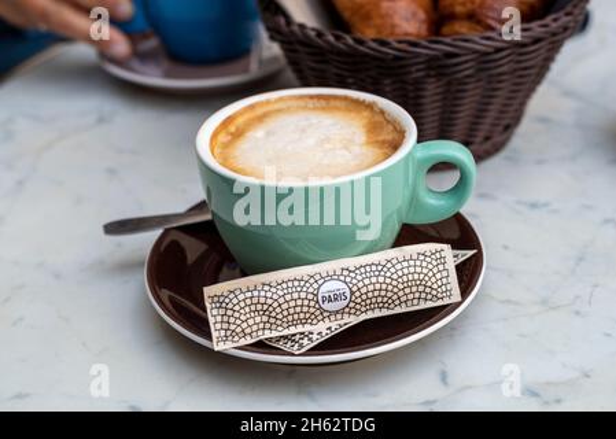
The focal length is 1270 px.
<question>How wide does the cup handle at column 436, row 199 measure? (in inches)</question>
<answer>1 inch.</answer>
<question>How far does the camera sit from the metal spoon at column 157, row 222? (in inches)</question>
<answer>24 inches.</answer>
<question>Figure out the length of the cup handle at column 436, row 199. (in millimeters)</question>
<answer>38 millimeters.</answer>
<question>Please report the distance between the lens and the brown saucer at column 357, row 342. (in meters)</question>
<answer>0.53 meters.</answer>
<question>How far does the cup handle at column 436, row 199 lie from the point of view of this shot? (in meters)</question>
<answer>0.58 meters.</answer>
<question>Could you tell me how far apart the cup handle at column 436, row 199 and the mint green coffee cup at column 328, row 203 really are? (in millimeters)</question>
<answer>67 millimeters.</answer>
